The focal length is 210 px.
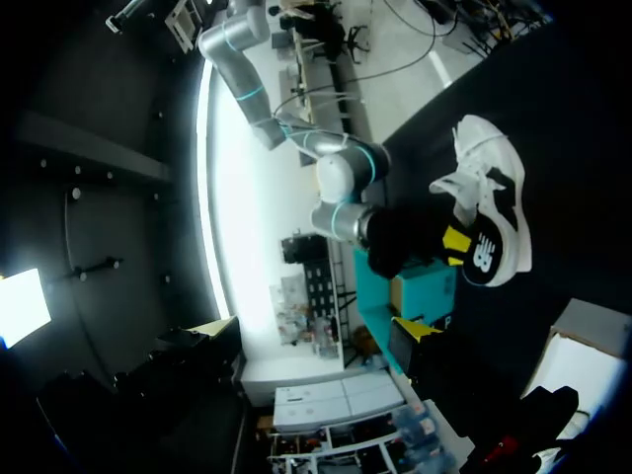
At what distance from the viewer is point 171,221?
271.2 centimetres

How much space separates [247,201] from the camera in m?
3.12

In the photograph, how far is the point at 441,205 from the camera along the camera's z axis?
44.3cm

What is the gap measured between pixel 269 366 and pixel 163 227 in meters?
3.04

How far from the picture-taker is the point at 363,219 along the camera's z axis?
0.38 m

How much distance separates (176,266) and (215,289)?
857mm

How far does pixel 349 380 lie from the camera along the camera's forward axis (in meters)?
2.84

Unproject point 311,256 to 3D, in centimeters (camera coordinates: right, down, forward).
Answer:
(-8.0, 18.4, 289.4)

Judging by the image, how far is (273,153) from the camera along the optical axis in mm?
3053

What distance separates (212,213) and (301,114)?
224.0 centimetres

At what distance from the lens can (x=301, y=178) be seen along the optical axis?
10.248 feet

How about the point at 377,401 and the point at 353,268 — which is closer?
the point at 377,401

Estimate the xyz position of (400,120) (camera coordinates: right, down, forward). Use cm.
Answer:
(83.5, -122.8, 171.6)

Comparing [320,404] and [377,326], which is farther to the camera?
[320,404]

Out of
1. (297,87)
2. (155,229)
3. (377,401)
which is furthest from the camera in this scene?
(297,87)

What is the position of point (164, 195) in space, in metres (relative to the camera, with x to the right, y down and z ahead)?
(-2.446, -0.769, 2.621)

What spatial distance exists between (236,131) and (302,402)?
14.576ft

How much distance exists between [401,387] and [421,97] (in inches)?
138.76

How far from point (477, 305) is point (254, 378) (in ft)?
12.29

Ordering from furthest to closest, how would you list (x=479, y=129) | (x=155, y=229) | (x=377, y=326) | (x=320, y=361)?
(x=320, y=361)
(x=155, y=229)
(x=377, y=326)
(x=479, y=129)

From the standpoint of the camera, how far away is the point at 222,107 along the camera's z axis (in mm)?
2874

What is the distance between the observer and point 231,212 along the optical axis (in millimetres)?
3133

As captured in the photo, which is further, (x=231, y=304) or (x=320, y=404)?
(x=231, y=304)
